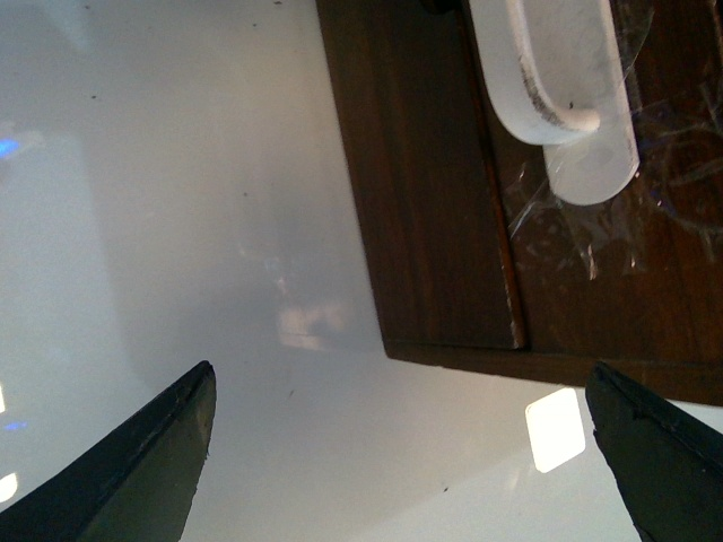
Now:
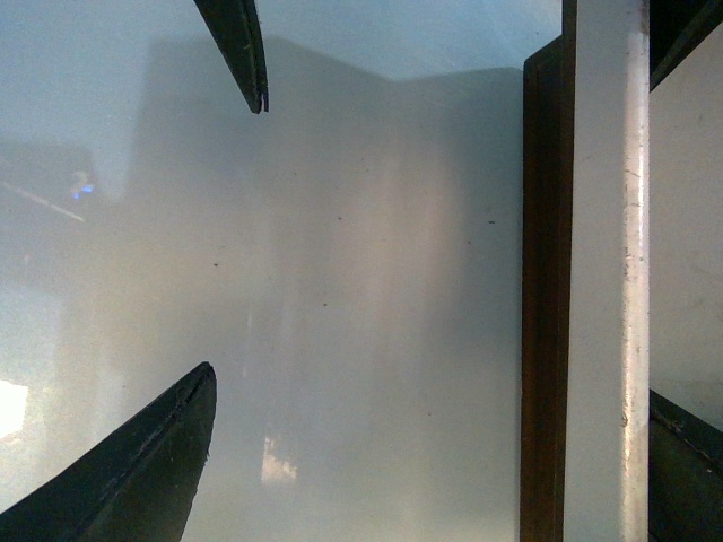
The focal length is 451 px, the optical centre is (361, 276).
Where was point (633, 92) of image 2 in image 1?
moved
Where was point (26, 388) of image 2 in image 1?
out of view
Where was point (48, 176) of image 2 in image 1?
out of view
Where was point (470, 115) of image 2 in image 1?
out of view
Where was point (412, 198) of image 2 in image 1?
out of view
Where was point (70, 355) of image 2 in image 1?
out of view
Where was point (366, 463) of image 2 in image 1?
[120, 218]
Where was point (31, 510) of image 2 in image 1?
on the gripper
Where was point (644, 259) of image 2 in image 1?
moved
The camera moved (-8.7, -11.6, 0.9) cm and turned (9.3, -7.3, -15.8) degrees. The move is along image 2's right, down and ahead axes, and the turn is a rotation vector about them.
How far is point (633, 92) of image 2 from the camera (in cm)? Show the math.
Match in image 1: it moved, so can't triangulate
Depth ≈ 8.1 cm
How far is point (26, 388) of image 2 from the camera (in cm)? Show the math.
Match in image 1: out of view, so can't triangulate
Depth ≈ 17.9 cm
